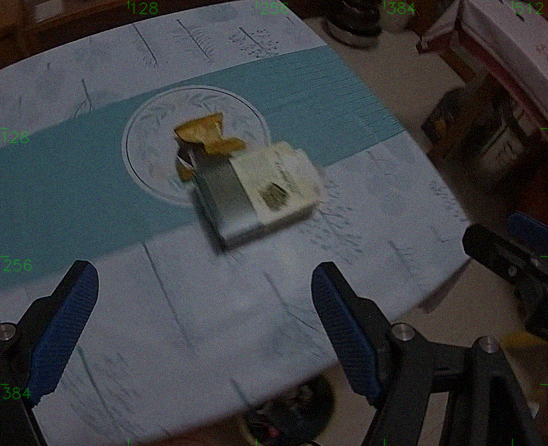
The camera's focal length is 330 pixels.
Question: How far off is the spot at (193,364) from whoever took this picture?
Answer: about 329 millimeters

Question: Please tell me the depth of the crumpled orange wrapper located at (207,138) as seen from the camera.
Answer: about 415 millimeters

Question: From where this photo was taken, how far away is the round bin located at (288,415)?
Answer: about 799 millimeters

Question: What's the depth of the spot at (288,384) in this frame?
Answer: about 340 millimeters

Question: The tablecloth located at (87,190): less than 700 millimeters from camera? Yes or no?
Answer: yes

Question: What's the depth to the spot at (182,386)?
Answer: about 317 millimeters

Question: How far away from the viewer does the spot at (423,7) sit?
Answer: about 1863 millimeters

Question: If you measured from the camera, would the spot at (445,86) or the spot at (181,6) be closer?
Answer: the spot at (181,6)

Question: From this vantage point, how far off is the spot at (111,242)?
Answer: about 364 millimeters

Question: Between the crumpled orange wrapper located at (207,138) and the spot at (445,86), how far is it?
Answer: about 1968 millimeters

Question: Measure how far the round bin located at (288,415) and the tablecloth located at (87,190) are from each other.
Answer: about 768 millimeters

